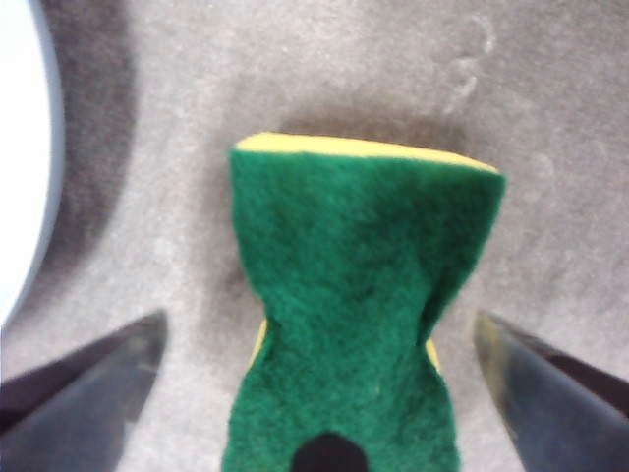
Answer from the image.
| gripper translation to the plate at <20, 157> | 8.9 centimeters left / 4.6 centimeters up / 1.5 centimeters forward. |
